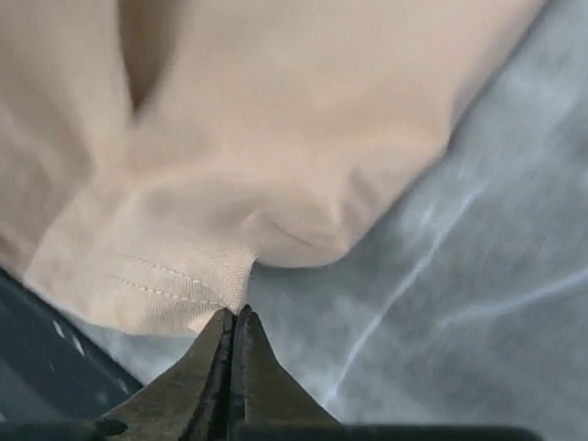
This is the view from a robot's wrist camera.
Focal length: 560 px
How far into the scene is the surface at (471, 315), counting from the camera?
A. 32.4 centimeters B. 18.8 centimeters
B

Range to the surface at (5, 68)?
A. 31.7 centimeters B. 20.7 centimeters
B

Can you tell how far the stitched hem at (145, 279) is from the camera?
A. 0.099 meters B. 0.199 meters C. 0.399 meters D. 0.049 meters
B

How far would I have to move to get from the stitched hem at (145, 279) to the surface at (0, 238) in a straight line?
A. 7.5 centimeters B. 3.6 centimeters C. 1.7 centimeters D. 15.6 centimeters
A

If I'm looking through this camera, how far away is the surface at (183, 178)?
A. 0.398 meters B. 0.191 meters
B

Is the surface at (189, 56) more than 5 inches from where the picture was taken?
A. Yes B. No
A

